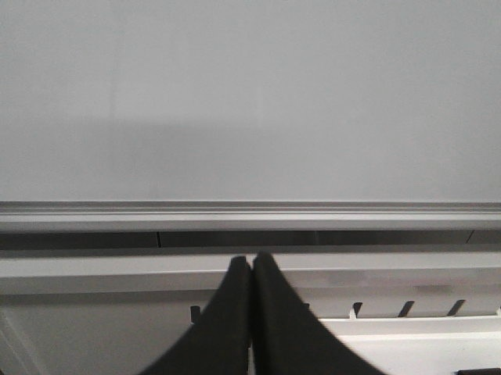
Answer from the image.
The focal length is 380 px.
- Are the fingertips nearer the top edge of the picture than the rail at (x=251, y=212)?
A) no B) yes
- A) no
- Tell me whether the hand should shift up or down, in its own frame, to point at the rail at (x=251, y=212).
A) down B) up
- A) down
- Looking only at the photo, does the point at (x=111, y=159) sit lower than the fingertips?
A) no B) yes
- A) no
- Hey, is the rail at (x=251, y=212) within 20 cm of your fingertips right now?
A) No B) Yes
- B) Yes
